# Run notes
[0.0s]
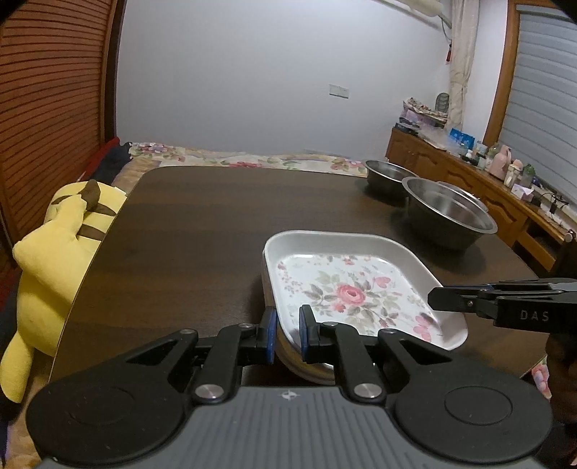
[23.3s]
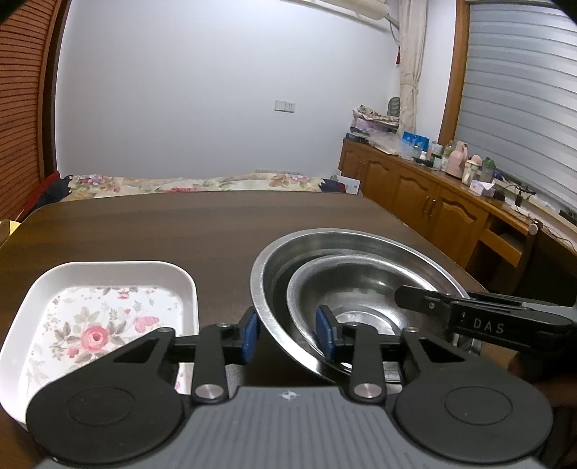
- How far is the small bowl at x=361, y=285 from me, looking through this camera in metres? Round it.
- 0.22 meters.
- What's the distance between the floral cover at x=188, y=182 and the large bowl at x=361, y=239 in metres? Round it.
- 1.29 meters.
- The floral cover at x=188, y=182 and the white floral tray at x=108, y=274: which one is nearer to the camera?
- The white floral tray.
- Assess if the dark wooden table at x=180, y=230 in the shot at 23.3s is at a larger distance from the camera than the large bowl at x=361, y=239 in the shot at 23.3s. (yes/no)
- Yes.
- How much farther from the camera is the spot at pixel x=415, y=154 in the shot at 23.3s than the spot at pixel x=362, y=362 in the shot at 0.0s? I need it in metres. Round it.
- 1.58 meters.
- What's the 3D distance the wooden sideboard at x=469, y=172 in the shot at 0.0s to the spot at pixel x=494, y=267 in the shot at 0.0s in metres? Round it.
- 1.39 meters.
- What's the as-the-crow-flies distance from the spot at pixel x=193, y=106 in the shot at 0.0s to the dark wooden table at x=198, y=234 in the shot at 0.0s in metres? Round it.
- 1.96 meters.
